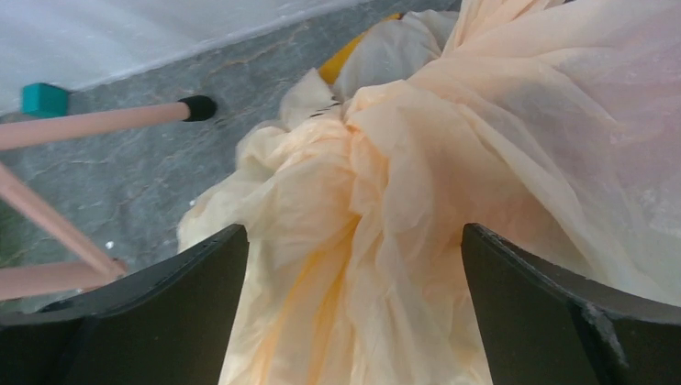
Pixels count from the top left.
3D distance between the surface at (318, 220) and the surface at (167, 184) (cm): 23.7
the surface at (441, 77) z-depth (cm): 14.1
distance camera to the surface at (418, 7) (cm): 26.0
distance camera to the surface at (419, 272) (cm): 13.7
distance from camera to the surface at (318, 220) (cm): 14.2
